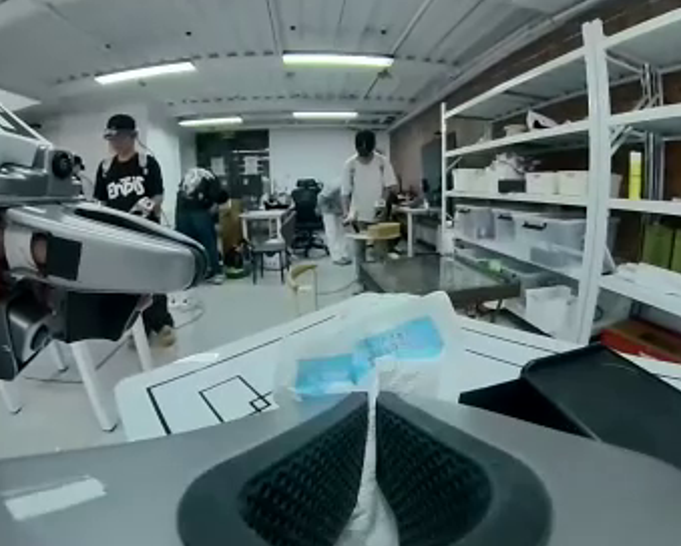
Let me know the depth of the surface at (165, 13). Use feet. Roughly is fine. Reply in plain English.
I'd estimate 7 feet.
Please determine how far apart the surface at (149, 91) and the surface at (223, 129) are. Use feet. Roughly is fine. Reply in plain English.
My estimate is 5 feet.
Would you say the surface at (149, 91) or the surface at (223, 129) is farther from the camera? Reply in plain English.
the surface at (223, 129)
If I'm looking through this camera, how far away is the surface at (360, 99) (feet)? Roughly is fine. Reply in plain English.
Close to 17 feet.
